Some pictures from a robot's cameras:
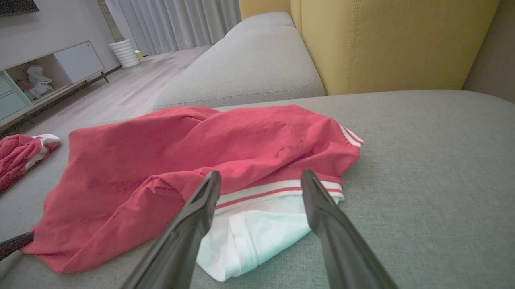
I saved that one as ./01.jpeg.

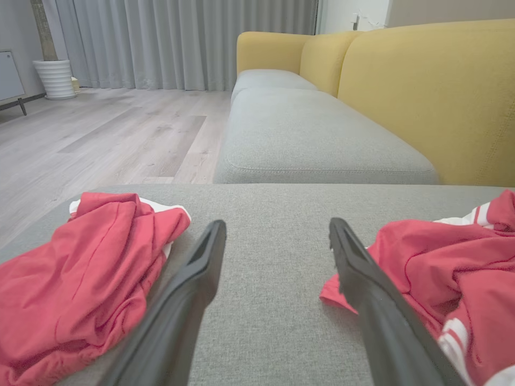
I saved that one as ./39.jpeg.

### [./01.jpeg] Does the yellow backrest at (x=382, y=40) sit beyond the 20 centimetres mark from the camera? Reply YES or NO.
YES

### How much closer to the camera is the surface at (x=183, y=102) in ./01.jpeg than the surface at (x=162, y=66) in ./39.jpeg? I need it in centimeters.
287.0

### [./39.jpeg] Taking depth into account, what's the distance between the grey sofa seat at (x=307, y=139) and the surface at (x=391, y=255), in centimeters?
49.6

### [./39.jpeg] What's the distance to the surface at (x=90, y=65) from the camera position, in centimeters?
345.2

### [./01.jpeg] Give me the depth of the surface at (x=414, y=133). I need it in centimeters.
25.9

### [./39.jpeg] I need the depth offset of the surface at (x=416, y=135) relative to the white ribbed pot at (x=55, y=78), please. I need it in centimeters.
-200.1

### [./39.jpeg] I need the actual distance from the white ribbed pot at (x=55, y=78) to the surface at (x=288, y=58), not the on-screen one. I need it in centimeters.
238.1

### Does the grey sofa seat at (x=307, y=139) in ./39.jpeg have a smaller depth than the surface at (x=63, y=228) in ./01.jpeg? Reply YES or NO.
NO

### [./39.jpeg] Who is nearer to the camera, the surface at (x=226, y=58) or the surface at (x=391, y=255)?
surface at (x=391, y=255)

